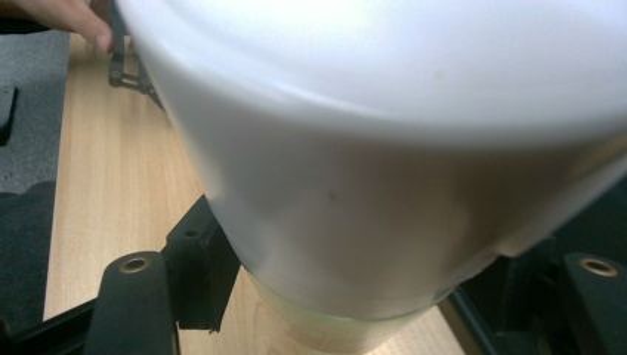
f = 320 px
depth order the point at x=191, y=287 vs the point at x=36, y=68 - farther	The point at x=36, y=68
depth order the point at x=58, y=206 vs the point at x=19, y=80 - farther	The point at x=19, y=80
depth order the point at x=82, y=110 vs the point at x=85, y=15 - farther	The point at x=82, y=110
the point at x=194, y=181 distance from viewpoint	26.5 centimetres
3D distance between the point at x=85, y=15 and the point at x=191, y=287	30.2 centimetres
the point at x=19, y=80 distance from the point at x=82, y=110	152.0 centimetres
